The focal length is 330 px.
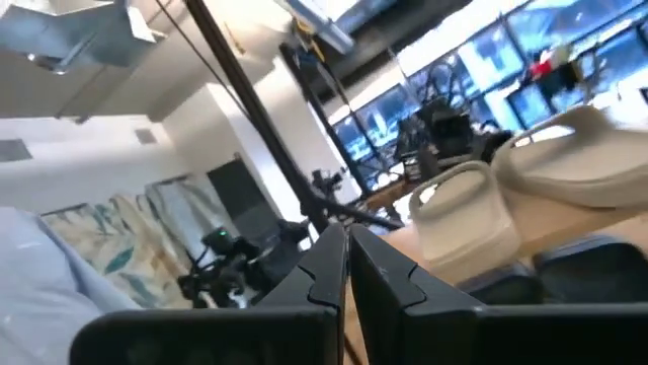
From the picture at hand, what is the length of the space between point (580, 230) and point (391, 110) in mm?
3457

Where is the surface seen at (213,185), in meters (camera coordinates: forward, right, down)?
(3.140, -1.046, 0.025)

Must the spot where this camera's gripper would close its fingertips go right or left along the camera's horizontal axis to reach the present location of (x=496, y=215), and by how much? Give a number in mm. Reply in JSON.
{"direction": "right", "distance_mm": 130}

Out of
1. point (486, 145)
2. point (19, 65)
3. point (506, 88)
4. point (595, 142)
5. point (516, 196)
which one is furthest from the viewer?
point (506, 88)

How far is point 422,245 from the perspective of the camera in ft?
0.988

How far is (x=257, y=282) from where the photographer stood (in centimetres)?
88.4

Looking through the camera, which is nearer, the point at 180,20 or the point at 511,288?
the point at 511,288

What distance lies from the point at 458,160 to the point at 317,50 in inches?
126.98

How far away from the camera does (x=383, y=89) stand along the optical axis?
139.98 inches

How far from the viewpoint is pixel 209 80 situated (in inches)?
132.27

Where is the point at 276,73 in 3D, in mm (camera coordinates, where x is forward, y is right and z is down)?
(3458, -485, -1136)

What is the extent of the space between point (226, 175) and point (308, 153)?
857 mm

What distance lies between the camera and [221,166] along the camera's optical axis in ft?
10.612

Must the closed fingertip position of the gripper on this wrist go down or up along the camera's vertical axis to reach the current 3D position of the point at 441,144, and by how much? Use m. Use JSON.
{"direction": "up", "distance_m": 0.083}

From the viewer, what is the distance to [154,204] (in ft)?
8.771

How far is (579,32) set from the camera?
3.140m

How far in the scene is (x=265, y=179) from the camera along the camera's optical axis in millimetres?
3241

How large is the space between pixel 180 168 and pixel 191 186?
29.8cm

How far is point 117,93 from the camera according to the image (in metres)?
2.846

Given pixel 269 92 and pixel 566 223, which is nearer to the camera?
pixel 566 223

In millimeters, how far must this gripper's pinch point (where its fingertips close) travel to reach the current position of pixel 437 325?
62

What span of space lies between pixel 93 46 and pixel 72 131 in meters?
0.780

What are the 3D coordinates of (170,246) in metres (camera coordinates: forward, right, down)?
(2.557, -1.185, 0.500)

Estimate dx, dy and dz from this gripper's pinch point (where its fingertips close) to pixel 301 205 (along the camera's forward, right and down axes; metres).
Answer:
(0.701, -0.065, 0.037)

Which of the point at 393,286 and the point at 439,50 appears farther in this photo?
the point at 439,50

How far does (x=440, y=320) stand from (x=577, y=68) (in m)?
4.124

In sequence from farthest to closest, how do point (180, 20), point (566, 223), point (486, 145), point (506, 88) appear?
point (506, 88) → point (180, 20) → point (486, 145) → point (566, 223)
